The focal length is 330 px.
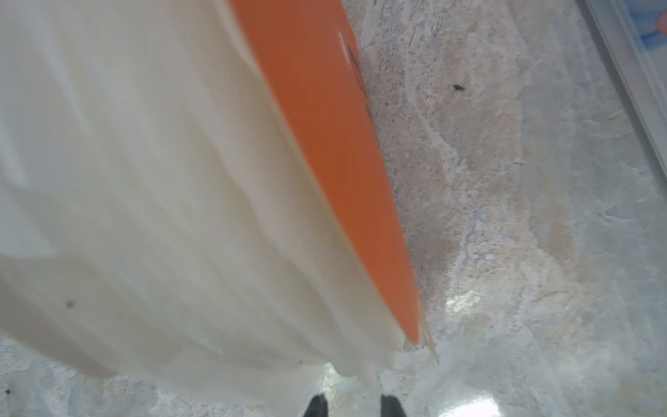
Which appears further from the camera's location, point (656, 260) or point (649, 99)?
point (649, 99)

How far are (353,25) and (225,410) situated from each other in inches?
7.16

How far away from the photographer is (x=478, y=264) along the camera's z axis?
14.2 cm

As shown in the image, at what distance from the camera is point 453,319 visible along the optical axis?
14.4 centimetres

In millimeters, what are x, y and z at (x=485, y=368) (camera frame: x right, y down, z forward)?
(69, 68, 142)

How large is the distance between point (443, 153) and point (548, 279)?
69 mm

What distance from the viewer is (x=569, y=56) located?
0.134 metres

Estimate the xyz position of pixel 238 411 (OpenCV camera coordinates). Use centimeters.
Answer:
(-4.7, 9.4, 16.3)

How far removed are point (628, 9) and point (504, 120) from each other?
10.9 centimetres

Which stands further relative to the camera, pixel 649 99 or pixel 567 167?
pixel 649 99

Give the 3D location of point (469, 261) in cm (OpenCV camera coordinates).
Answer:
(6.0, 2.2, 14.3)

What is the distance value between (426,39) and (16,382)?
10.48 inches

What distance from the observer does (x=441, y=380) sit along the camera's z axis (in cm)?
14.5

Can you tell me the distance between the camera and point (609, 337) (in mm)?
133

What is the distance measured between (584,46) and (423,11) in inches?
2.68

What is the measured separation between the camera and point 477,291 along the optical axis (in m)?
0.142

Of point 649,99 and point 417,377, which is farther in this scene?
point 649,99

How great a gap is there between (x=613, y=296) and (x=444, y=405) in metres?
0.086

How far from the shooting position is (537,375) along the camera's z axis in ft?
0.454

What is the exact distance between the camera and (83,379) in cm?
17.8

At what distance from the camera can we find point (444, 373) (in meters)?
0.145
